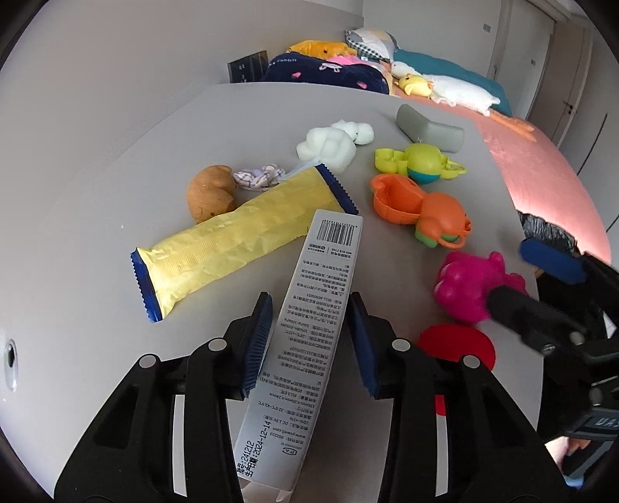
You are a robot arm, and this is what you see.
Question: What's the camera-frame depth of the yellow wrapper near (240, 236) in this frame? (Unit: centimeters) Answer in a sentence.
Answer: I'd say 13.2 cm.

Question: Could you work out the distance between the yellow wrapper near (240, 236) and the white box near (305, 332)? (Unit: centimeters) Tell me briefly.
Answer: Roughly 6.8 cm in a straight line.

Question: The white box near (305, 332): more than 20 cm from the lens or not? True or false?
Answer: false

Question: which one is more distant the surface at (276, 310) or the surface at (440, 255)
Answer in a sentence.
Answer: The surface at (440, 255) is the more distant one.

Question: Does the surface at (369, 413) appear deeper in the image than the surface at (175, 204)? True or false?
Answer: false

